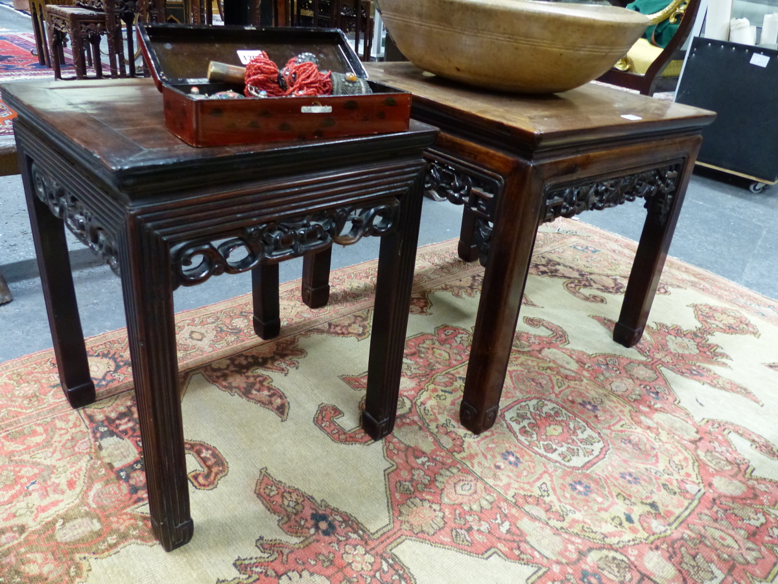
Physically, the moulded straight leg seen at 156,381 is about 17 inches in length.
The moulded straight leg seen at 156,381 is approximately 2 inches in width.
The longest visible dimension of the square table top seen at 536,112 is 22 inches.
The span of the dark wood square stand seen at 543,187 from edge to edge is 22 inches.
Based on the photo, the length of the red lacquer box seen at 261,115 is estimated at 14 inches.
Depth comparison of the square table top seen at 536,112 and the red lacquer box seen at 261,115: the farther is the square table top.
